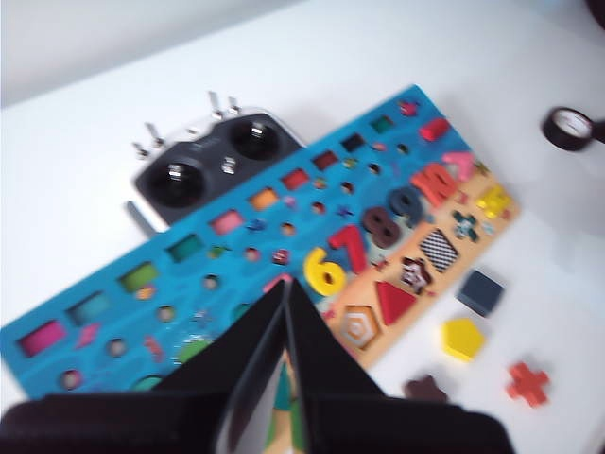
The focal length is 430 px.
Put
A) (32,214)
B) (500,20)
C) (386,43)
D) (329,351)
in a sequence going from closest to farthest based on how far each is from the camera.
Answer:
(329,351) → (32,214) → (386,43) → (500,20)

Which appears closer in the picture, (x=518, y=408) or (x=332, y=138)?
(x=518, y=408)

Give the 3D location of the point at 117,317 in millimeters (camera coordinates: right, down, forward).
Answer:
(-135, 62, 301)

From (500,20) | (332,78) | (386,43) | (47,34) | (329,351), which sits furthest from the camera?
(500,20)

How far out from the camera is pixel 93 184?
0.427m

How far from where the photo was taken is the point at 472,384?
36.4 cm

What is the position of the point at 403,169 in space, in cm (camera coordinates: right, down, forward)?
(9.3, -5.9, 43.3)

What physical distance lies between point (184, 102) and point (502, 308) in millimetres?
419

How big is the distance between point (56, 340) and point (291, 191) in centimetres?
21.1

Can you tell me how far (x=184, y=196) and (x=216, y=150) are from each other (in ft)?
0.187

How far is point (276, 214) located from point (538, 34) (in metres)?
0.652

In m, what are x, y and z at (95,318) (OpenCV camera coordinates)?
(-0.148, 0.062, 0.296)

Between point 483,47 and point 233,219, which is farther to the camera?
point 483,47

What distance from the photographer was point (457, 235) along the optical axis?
1.397ft

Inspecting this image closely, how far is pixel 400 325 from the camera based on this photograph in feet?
1.196

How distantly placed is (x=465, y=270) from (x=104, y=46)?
47.3cm

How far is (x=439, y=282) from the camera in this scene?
15.65 inches

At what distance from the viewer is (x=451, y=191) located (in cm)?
43.9

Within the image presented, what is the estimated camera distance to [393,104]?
467mm

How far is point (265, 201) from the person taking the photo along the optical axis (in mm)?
374

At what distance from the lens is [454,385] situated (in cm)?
36.1

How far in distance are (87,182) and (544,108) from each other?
60.1 cm

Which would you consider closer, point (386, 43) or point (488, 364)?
point (488, 364)
